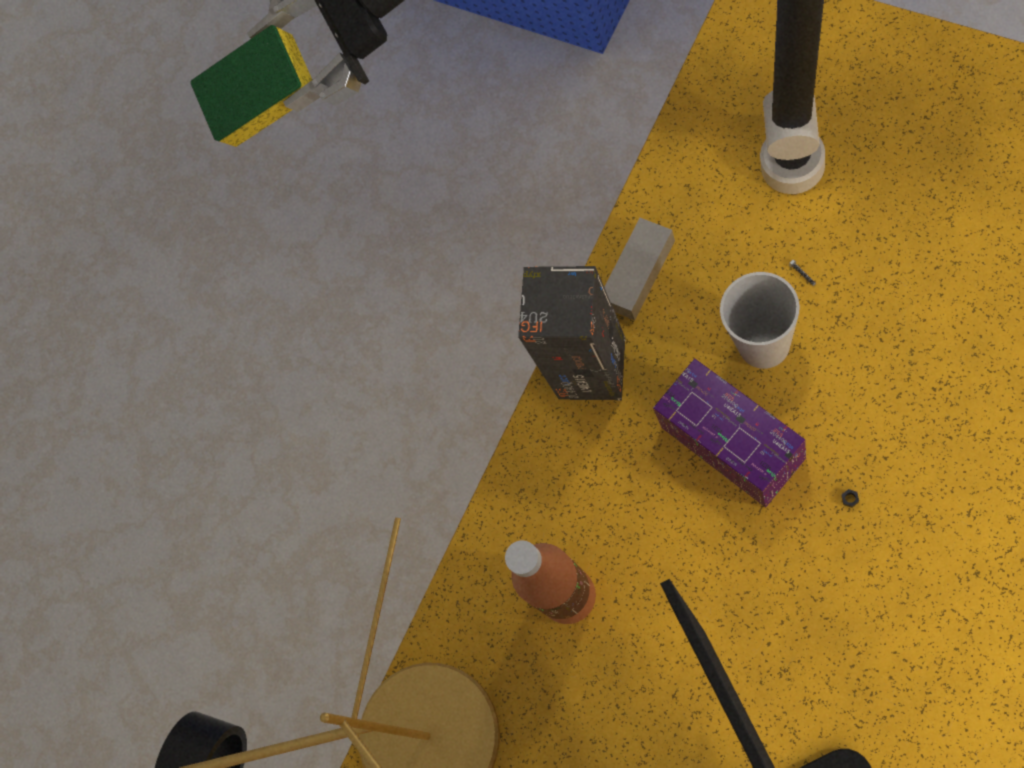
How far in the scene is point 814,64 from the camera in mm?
1263

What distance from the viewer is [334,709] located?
2156mm

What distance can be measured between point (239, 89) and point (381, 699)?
0.637 meters

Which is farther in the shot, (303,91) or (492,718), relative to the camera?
(492,718)

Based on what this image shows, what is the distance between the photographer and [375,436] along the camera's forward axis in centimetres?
228.2

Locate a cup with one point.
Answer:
(760, 317)

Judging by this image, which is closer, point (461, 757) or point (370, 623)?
point (461, 757)

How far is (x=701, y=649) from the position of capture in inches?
37.46

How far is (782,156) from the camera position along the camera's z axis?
140.6 cm

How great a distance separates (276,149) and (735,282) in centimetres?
137.2

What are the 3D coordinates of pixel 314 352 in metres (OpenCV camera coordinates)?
(-0.349, -0.056, 2.356)

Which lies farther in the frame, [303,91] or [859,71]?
[859,71]

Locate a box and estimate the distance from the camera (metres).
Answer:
[572,332], 1.264 metres

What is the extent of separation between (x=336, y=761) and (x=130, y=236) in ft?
3.462

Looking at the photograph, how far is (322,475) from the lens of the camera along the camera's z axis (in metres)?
2.282

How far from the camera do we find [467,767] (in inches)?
53.54

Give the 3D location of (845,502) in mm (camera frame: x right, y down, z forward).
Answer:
(340, 121, 1361)

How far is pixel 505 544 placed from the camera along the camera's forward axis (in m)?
1.435

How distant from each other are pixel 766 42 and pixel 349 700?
1.227 metres
